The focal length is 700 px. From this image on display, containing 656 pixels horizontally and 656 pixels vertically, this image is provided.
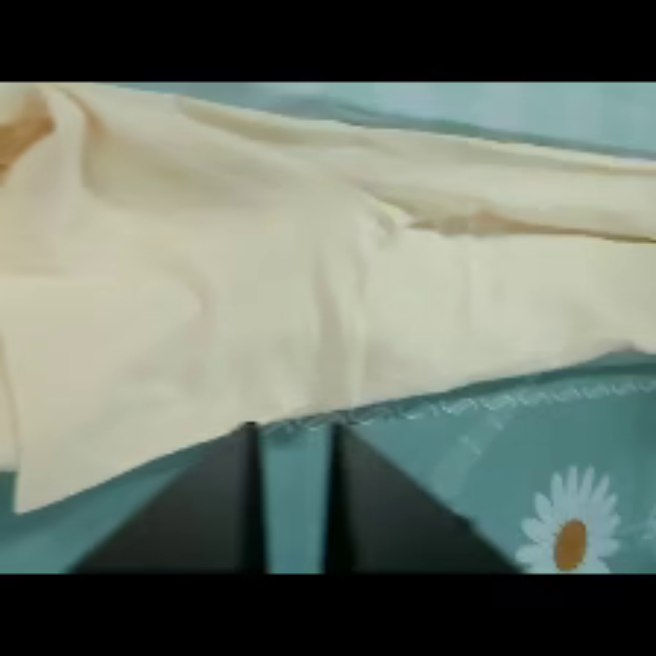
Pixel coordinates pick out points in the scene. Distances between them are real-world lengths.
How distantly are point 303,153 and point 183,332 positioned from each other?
10.9 centimetres

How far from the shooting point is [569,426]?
486 mm

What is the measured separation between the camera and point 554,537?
0.49 metres

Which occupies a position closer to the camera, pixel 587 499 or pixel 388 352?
pixel 388 352

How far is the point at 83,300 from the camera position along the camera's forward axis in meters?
0.30

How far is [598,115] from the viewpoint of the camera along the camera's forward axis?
0.48 metres

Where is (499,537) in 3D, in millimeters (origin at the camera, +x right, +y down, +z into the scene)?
(125, 128, 456)

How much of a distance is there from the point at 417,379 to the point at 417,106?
0.15 m

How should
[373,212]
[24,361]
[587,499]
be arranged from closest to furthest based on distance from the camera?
[24,361] → [373,212] → [587,499]

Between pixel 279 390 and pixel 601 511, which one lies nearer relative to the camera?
pixel 279 390

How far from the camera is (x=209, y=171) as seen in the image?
1.069 feet

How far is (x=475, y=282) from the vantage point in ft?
1.39

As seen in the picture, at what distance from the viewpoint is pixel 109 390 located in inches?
12.03

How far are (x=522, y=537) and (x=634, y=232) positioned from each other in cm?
23.3

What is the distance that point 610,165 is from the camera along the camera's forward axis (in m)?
0.49

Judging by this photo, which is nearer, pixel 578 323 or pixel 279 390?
pixel 279 390

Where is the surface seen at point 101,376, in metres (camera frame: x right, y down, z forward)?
(-0.088, 0.016, 0.304)

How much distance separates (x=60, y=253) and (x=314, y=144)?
0.14 meters

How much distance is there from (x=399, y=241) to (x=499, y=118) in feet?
0.36

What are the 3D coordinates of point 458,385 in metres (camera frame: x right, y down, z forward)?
(0.092, 0.028, 0.424)

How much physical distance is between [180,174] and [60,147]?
5.3 cm

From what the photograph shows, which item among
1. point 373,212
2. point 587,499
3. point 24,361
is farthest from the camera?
point 587,499

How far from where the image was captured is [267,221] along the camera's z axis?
0.34 metres
